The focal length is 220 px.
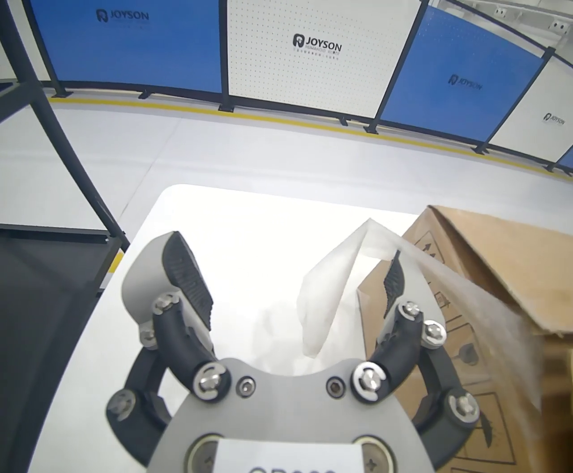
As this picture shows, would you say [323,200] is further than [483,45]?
No

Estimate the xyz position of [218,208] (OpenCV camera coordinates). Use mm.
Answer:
(-123, -48, 357)

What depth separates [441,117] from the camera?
220.5cm

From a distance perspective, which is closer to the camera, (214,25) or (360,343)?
(360,343)

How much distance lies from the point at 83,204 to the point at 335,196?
1.453 m

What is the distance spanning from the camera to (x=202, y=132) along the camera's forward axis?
1693mm

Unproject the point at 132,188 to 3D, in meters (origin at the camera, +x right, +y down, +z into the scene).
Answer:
(-0.917, -0.277, 1.190)

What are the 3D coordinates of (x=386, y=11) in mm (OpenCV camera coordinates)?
(723, -1742, 1507)

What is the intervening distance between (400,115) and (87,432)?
9.207ft

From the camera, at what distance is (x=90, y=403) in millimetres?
181

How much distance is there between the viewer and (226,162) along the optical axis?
1495 millimetres

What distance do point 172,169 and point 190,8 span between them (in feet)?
4.107

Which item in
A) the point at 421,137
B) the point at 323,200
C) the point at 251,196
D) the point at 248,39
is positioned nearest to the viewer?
the point at 251,196

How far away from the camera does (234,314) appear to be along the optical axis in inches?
10.08

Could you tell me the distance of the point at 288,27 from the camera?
1.576 metres

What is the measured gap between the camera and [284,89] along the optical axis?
1940mm

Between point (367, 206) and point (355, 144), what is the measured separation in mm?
895

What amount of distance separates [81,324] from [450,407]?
0.592m

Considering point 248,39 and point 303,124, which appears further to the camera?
point 303,124

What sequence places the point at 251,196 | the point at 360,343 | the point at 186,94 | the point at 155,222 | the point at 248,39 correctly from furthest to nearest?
1. the point at 186,94
2. the point at 248,39
3. the point at 251,196
4. the point at 155,222
5. the point at 360,343

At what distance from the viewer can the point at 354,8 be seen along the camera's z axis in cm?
149.4

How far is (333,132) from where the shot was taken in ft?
6.852

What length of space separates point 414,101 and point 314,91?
3.348 feet
